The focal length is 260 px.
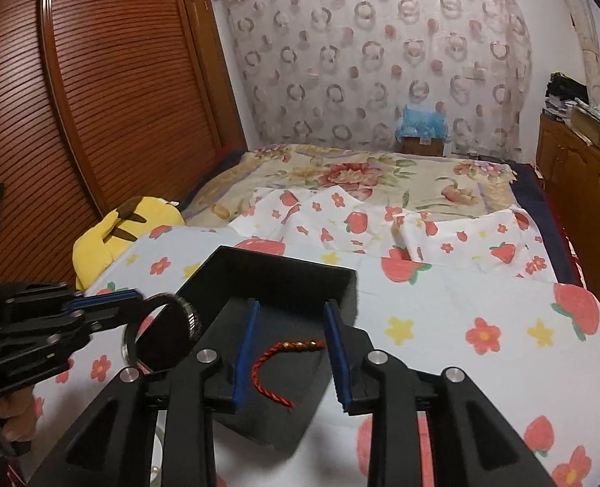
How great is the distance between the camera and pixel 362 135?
186.4cm

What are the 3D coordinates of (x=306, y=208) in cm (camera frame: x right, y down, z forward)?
(2.0, -10.1, 74.5)

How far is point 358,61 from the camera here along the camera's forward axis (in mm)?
1495

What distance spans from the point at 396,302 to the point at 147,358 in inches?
8.42

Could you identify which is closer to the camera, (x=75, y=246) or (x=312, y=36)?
(x=75, y=246)

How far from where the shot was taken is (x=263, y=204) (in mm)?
848

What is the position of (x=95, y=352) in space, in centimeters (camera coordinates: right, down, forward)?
(-24.0, 12.9, 21.4)

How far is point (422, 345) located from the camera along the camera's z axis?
176mm

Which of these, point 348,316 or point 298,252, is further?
point 298,252

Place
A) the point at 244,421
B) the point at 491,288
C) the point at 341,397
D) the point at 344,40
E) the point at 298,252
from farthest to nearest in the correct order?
the point at 344,40 > the point at 298,252 > the point at 491,288 > the point at 244,421 > the point at 341,397

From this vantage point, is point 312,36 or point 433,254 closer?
point 433,254

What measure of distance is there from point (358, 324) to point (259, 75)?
7.238ft

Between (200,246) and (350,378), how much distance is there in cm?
31.3

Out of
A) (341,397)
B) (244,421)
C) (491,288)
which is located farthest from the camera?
(491,288)

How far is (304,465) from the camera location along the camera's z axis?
0.402ft

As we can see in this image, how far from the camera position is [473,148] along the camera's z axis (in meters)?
1.508

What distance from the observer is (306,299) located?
0.692 feet

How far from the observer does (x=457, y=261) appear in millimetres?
554

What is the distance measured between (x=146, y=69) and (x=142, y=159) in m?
0.401

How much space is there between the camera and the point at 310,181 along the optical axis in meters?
1.099

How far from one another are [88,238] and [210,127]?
2.880 feet

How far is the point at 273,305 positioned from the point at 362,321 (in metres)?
0.082

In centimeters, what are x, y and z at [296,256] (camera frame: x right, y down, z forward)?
(-0.4, 1.4, 28.8)
